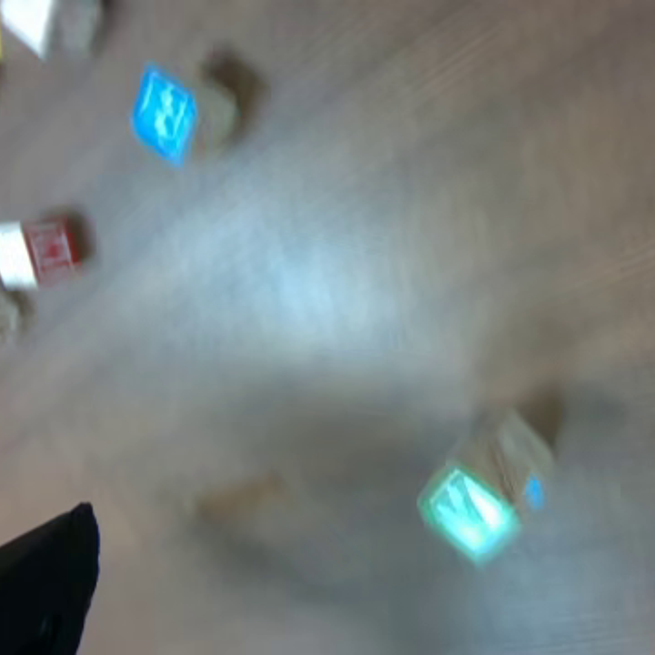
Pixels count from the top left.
Is the blue-faced wooden cube at (166,108) located up or down from the pale wooden red-bordered cube at (33,246), as seen in the picture?
Up.
Along the horizontal axis of the image, is the blue-faced wooden cube at (166,108) left or right of the pale wooden red-bordered cube at (33,246)?
Right.
Would going 10 centimetres forward take the gripper's fingertips beyond the blue-faced wooden cube at (166,108)?
No.
